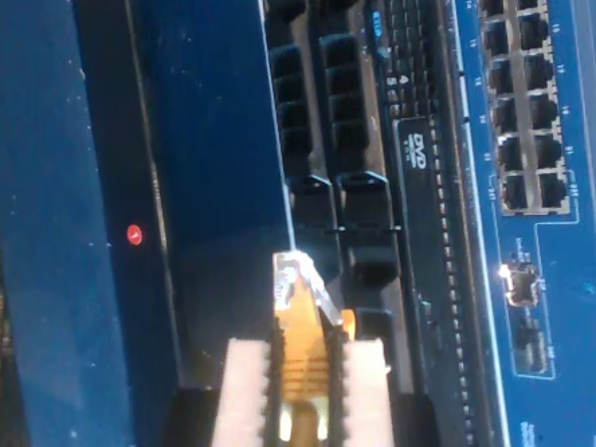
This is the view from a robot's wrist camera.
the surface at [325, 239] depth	34 cm
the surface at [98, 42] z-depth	42 cm
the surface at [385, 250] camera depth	33 cm
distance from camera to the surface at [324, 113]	33 cm
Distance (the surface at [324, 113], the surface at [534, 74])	8 cm
